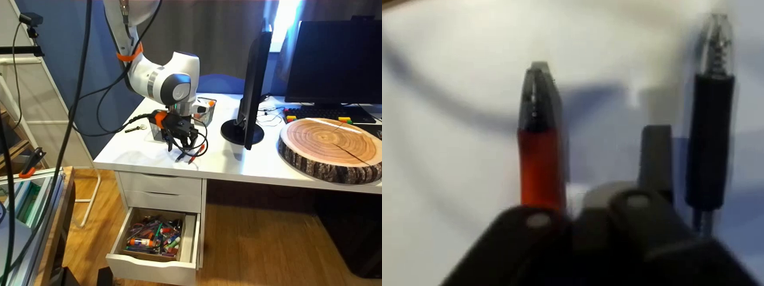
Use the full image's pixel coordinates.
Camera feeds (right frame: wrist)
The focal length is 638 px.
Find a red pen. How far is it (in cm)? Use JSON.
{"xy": [542, 169], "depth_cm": 16.5}
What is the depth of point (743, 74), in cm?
17.6
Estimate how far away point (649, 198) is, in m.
0.125
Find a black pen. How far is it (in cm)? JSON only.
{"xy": [711, 134], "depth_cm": 17.0}
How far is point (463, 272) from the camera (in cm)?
10.3
